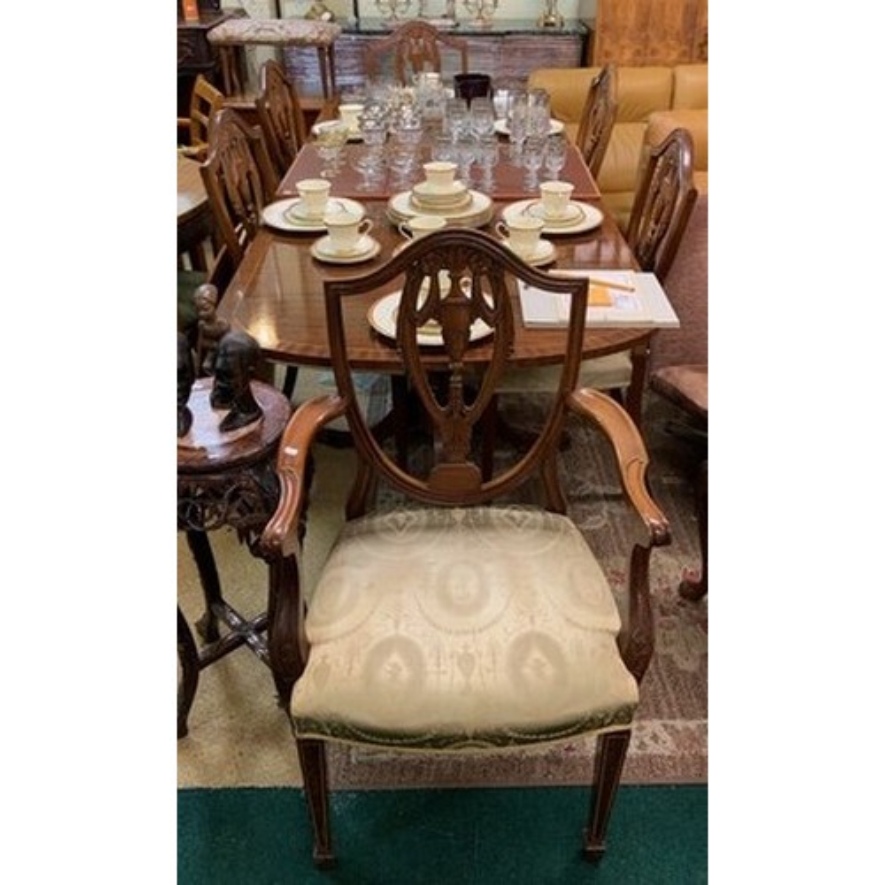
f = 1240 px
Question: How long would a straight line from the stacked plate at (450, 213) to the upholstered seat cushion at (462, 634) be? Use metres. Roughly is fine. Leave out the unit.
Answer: 1.2

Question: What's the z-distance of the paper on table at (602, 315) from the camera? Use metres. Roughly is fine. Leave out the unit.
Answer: 2.5

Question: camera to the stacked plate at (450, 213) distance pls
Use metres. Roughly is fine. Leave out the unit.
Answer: 2.9

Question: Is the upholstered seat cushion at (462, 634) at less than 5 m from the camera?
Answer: Yes

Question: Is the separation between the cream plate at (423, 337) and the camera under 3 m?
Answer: Yes

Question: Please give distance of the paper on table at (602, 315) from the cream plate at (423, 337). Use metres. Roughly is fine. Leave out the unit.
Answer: 0.4

